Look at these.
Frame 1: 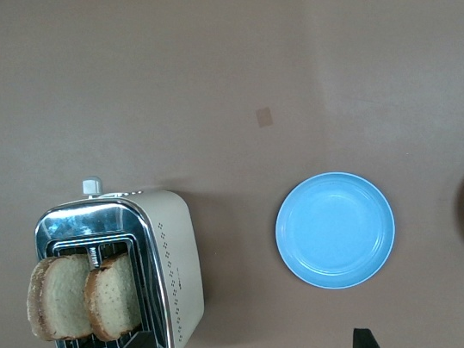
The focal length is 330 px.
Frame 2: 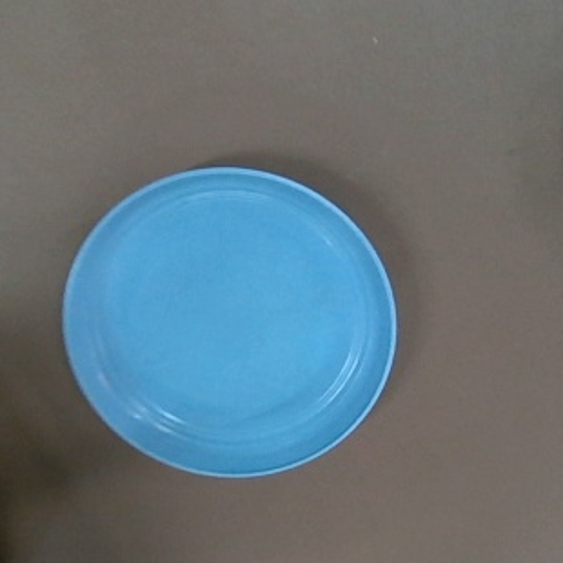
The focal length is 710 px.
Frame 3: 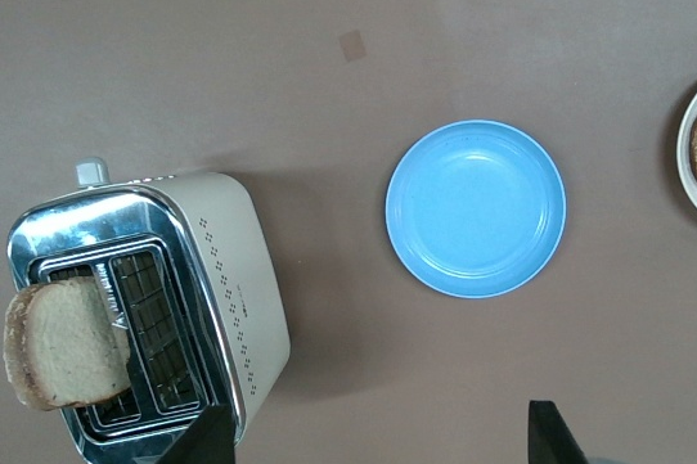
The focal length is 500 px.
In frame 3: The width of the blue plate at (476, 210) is 0.20 metres.
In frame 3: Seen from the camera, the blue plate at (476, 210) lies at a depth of 0.57 metres.
